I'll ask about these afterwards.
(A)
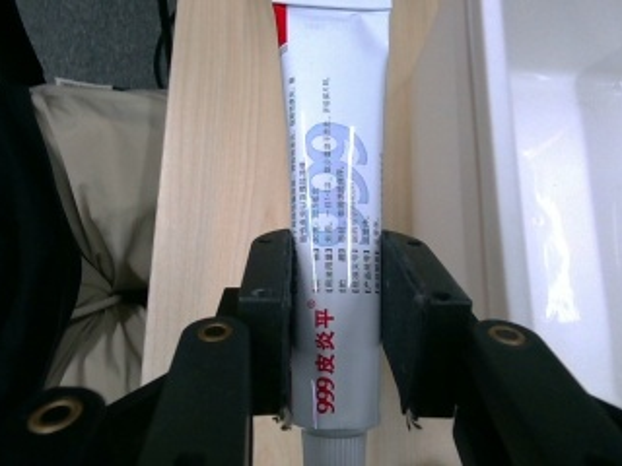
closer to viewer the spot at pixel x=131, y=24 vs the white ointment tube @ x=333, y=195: the white ointment tube @ x=333, y=195
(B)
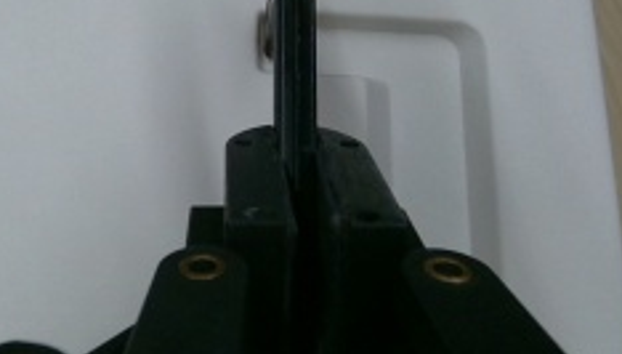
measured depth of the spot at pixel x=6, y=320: 112mm
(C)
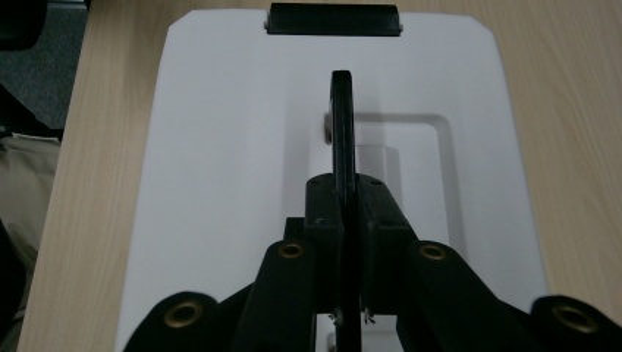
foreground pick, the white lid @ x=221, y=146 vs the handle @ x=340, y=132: the handle
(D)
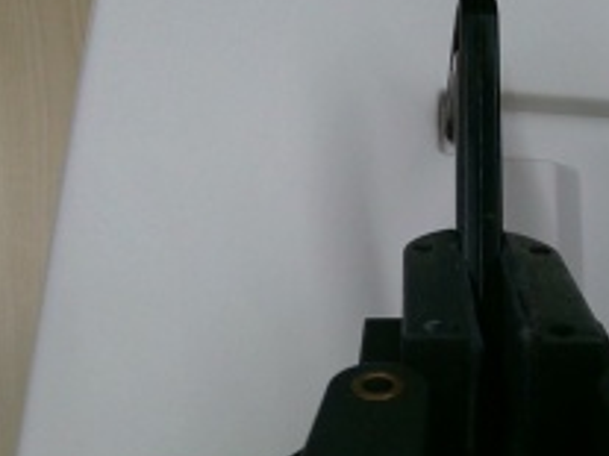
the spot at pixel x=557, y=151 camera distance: 153mm
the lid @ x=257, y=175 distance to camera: 143mm
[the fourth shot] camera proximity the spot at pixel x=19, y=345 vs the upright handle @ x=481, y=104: the upright handle @ x=481, y=104
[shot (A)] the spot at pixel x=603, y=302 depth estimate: 267mm
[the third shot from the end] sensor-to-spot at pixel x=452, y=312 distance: 67mm
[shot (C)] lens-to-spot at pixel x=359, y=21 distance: 165mm
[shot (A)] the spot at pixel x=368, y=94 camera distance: 94mm
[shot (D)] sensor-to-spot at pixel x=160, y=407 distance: 123mm
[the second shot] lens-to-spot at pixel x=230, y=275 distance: 69mm
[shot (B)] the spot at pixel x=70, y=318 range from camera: 112mm
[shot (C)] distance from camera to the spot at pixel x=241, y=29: 164mm
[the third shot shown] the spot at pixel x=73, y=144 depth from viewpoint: 297mm
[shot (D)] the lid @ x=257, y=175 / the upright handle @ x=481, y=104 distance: 57mm
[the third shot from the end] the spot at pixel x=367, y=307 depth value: 78mm
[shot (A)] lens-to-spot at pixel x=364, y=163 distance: 92mm
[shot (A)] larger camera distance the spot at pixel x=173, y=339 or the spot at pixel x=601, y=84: the spot at pixel x=601, y=84
